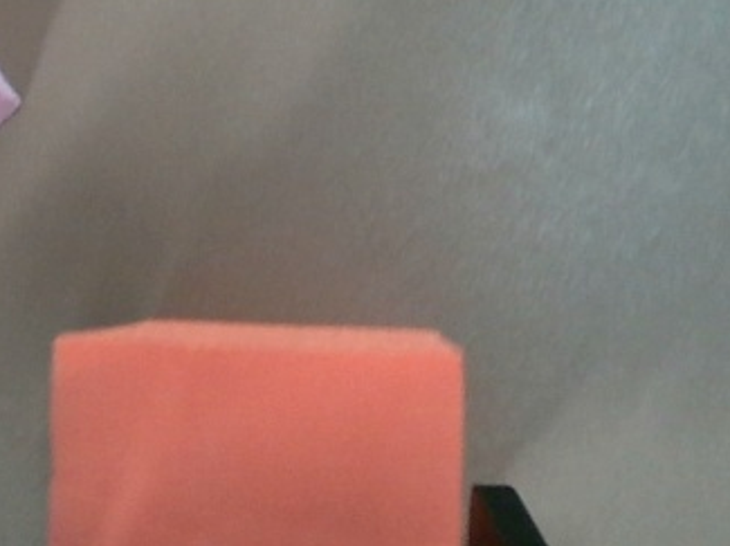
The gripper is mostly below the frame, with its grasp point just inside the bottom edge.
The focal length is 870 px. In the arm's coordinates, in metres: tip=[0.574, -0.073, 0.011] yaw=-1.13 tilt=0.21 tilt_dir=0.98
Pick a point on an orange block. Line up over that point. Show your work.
Orange block: pixel (254, 506)
Going straight down, the gripper lands at: (215, 529)
Offset right in the picture ≈ 0.013 m
Offset up in the picture ≈ 0.013 m
Picture right, in the arm's axes = (cos(yaw), sin(yaw)) = (cos(-1.13), sin(-1.13)) = (0.427, -0.904)
Picture up, in the arm's axes = (-sin(yaw), cos(yaw)) = (0.904, 0.427)
Move = offset right × picture right + offset up × picture up = 0.013 × (0.427, -0.904) + 0.013 × (0.904, 0.427) = (0.017, -0.006) m
Goal = tip + move = (0.574, -0.073) + (0.017, -0.006) = (0.591, -0.079) m
Distance to move = √(0.017² + (-0.006)²) = 0.018 m
Lined up to begin with (within 0.02 m)? 0.018 < 0.02, so yes
